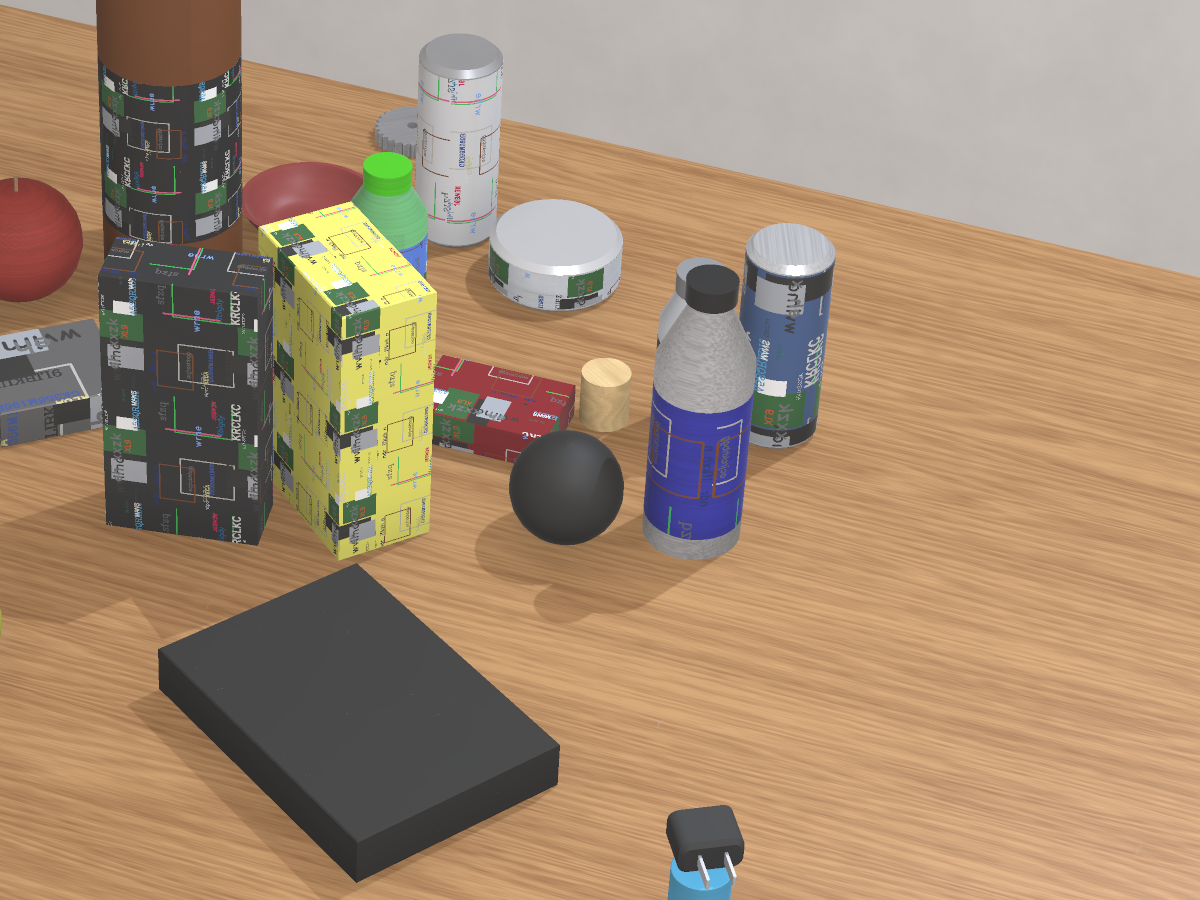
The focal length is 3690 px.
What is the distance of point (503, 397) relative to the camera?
87.44 inches

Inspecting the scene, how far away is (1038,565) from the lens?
2158 mm

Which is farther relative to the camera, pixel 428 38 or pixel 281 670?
pixel 428 38

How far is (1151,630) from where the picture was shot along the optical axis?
2.115 m

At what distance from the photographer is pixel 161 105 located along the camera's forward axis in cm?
224.3

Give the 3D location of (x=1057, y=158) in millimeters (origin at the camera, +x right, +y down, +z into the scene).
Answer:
(319, -203, 2575)

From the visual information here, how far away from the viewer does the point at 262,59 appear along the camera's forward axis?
2750 millimetres

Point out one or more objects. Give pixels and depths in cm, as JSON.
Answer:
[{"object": "charger", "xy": [705, 840], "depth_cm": 170.6}, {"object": "cylinder", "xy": [605, 394], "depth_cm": 222.2}]

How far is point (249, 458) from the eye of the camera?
6.872 feet

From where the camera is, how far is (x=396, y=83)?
2.723 m

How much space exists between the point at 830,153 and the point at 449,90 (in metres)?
0.412

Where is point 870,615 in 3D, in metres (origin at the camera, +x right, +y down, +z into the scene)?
(0.155, 0.095, 2.112)

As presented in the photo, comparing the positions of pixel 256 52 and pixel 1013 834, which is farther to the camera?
pixel 256 52

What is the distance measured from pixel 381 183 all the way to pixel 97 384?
21.1cm

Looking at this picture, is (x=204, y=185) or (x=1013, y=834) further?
(x=204, y=185)

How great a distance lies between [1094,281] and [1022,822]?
529mm

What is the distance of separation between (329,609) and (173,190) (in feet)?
1.185

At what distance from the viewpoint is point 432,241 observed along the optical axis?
2.386 m
